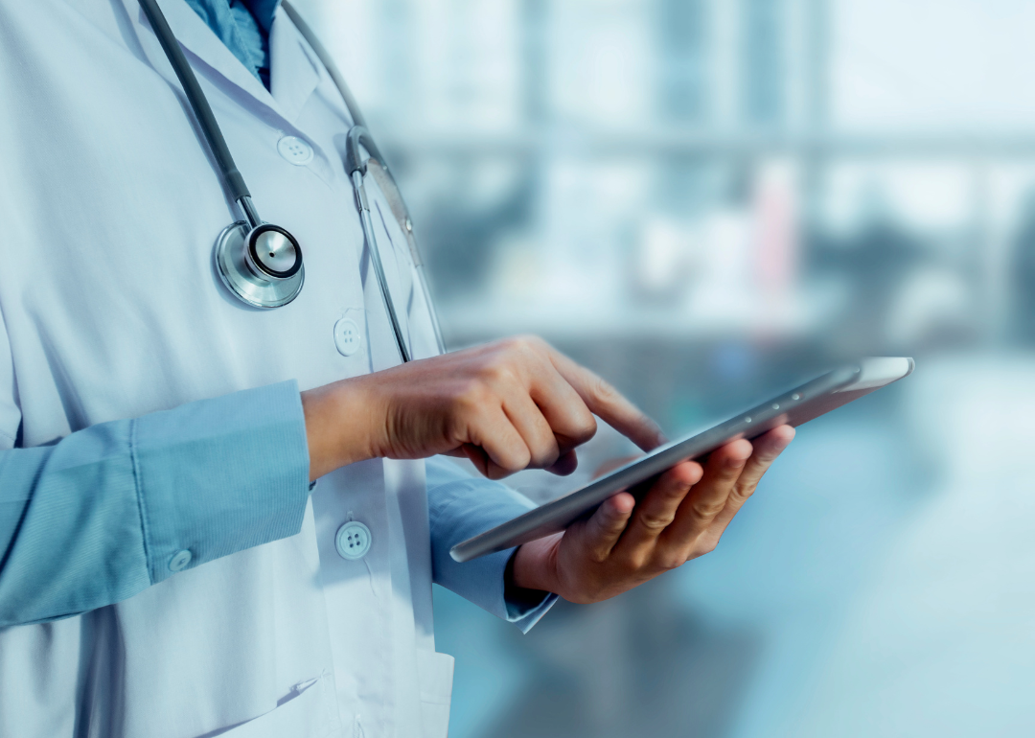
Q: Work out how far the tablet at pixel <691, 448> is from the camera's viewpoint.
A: 31 centimeters
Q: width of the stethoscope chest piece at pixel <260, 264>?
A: 4 centimeters
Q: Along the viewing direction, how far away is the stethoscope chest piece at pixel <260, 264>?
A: 38 centimeters
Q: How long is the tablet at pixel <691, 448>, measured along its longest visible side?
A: 21 centimeters
